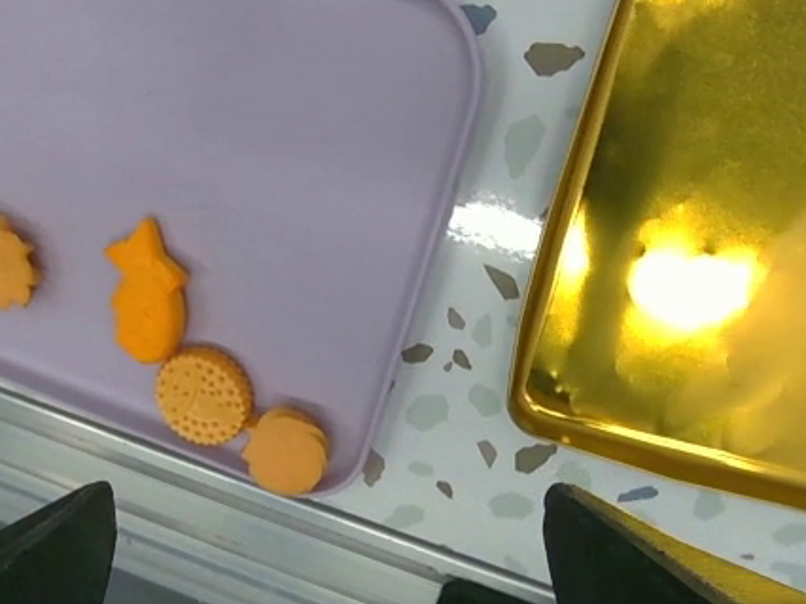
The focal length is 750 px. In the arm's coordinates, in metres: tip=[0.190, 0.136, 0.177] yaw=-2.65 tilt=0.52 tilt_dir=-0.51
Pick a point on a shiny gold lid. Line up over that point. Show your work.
Shiny gold lid: at (774, 192)
Where the gripper would land: (460, 278)
Gap right in the image ≈ 0.105 m
Gap up in the image ≈ 0.040 m
Image right, in the arm's axes = (cos(yaw), sin(yaw)) = (cos(-2.65), sin(-2.65)) = (-0.882, -0.472)
Image up, in the arm's axes = (-sin(yaw), cos(yaw)) = (0.472, -0.882)
Move = gap right * image right + gap up * image up = 0.105 * (-0.882, -0.472) + 0.040 * (0.472, -0.882) = (-0.074, -0.085) m
New position = tip + move = (0.190, 0.136) + (-0.074, -0.085) = (0.116, 0.051) m
Distance to move = sqrt((-0.074)^2 + (-0.085)^2) = 0.113 m
Lined up already (within 0.02 m)? 0.113 >= 0.02, so no
